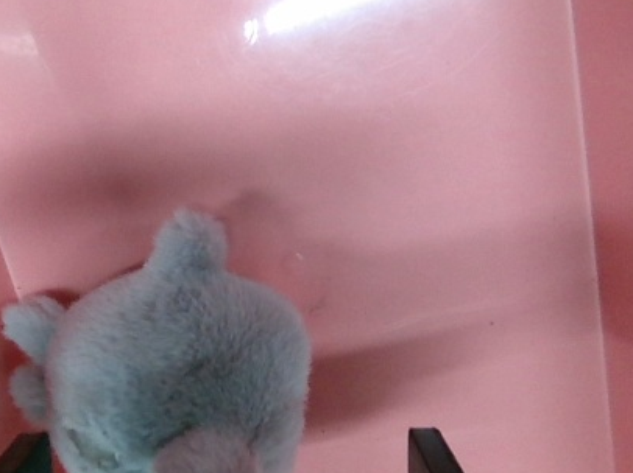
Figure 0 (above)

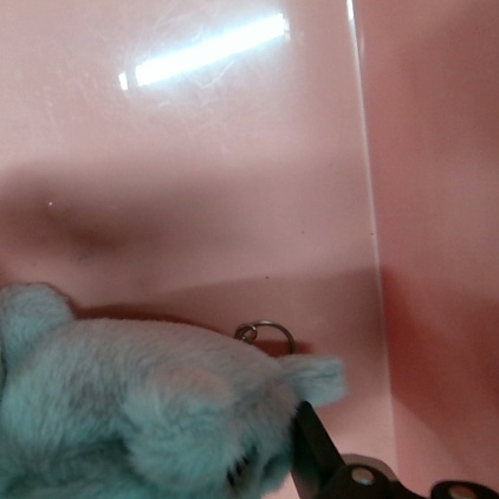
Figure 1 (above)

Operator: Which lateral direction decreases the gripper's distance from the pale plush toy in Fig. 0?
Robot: left
